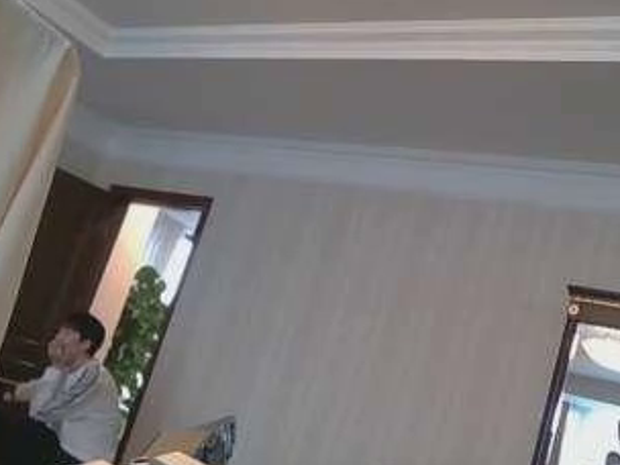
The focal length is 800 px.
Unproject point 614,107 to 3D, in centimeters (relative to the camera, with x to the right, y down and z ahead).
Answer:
(117.7, -48.5, 298.2)

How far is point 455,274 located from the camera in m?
3.794

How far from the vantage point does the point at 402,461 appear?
360.9 cm

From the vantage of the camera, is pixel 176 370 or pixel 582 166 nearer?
pixel 582 166

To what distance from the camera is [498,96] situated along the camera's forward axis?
3221 millimetres

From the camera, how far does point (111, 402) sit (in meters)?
3.903

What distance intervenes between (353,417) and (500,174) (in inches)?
54.40

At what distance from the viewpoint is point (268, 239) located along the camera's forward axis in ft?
14.796

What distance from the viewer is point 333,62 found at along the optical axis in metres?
3.400

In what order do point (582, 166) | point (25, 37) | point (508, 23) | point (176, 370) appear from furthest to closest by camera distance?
point (176, 370)
point (582, 166)
point (508, 23)
point (25, 37)

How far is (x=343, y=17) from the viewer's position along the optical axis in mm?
3277

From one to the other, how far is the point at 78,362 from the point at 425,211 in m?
1.820

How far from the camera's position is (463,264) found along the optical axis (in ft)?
12.438

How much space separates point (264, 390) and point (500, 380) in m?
1.297

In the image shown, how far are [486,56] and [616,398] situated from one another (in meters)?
1.495

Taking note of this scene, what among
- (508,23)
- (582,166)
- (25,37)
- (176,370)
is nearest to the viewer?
(25,37)

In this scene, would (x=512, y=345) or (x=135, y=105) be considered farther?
(x=135, y=105)

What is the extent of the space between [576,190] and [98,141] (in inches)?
125.16

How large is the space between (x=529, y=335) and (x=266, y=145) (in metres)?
2.017

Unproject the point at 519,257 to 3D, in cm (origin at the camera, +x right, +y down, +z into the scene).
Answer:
(97.8, 12.0, 364.7)

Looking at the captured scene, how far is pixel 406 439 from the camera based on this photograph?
363.7 cm

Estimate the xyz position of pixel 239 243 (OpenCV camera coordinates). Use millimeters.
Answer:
(-390, 66, 4617)
